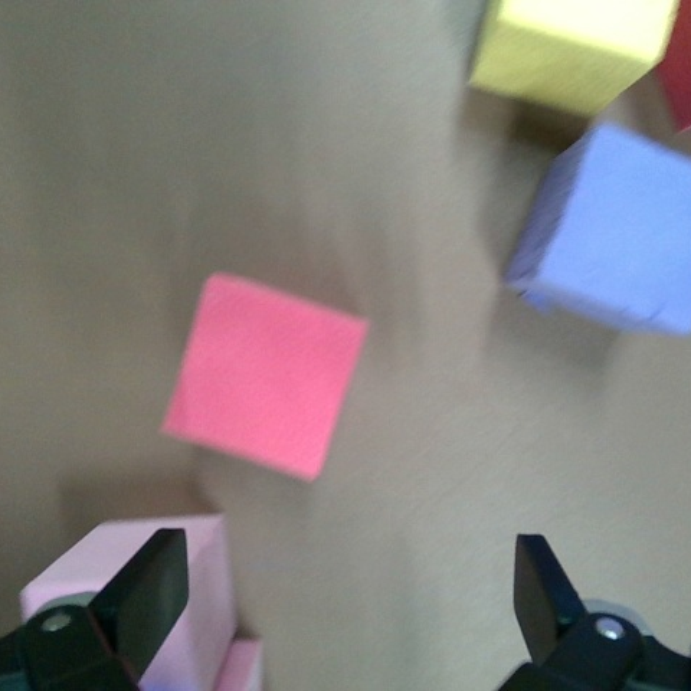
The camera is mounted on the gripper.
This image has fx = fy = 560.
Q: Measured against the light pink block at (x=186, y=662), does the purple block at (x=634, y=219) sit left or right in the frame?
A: Right.
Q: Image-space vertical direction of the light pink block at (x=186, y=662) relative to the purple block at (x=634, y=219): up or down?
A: Down.
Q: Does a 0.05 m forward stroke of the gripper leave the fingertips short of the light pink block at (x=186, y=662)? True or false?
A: False.
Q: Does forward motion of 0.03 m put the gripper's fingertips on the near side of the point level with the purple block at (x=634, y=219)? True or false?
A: True.
